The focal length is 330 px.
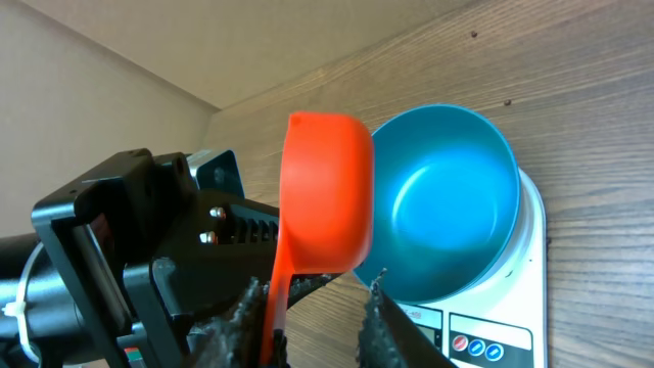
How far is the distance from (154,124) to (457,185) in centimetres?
80.4

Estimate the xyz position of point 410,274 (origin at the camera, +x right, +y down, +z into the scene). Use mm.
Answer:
(80, 85, 307)

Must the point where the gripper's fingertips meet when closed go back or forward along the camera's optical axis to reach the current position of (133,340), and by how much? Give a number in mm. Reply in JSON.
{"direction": "forward", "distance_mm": 20}

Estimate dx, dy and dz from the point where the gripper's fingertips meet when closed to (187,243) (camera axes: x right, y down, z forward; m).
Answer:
(-0.050, -0.012, 0.026)

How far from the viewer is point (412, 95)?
447 millimetres

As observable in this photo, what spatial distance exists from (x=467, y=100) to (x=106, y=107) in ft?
2.609

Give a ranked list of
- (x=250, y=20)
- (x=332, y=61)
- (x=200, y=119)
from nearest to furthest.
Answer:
(x=250, y=20) → (x=332, y=61) → (x=200, y=119)

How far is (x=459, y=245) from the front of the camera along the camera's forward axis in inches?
11.78

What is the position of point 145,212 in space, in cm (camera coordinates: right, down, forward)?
(-6.7, 1.1, 12.4)

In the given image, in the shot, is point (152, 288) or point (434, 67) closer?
point (152, 288)

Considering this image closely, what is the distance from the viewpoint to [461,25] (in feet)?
1.393

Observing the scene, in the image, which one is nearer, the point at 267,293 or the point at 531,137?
the point at 267,293

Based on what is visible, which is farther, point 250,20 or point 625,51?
point 250,20

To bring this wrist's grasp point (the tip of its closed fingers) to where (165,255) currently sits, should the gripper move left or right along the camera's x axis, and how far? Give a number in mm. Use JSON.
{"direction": "left", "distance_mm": 54}

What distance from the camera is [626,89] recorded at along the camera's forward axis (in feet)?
0.914

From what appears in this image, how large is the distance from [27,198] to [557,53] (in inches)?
37.19

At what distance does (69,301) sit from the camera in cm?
11.5

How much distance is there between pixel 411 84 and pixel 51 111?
0.755m

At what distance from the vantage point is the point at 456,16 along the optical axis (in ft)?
1.429

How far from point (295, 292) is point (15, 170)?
0.831m

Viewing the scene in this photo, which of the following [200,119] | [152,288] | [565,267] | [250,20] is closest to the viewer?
[152,288]

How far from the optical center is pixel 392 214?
352 mm

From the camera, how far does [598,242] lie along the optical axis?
0.260m

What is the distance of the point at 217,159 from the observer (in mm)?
207

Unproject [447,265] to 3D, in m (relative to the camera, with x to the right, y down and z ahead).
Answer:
(0.111, 0.075, 0.300)

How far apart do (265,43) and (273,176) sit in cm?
24.2

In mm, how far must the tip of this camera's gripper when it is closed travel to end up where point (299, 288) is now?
41
